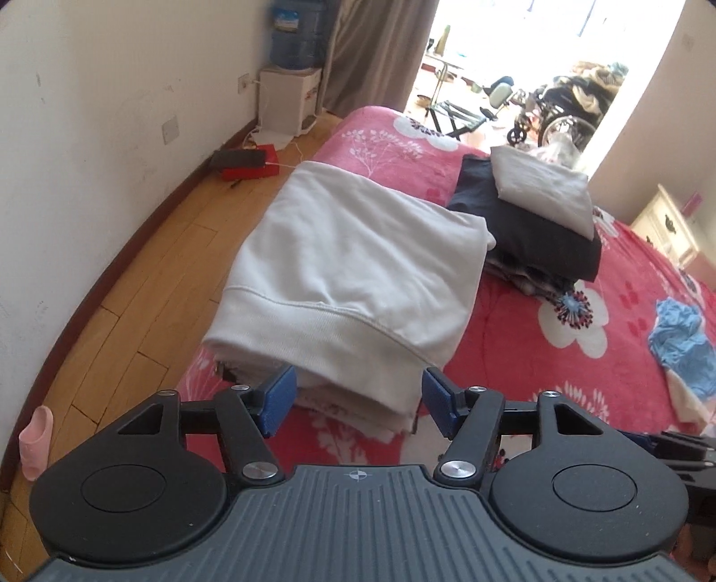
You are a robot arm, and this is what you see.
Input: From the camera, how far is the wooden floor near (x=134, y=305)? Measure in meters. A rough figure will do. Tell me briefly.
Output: 0.92m or so.
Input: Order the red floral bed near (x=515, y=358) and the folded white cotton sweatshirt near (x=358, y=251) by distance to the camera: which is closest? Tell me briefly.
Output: Going with the folded white cotton sweatshirt.
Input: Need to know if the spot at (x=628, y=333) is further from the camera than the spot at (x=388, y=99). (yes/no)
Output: no
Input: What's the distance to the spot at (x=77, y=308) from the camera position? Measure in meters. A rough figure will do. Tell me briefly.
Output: About 0.80m.
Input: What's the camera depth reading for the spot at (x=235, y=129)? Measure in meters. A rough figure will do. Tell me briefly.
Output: Maybe 1.39m.
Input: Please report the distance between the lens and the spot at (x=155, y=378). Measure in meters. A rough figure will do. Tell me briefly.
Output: It's roughly 0.82m from the lens.
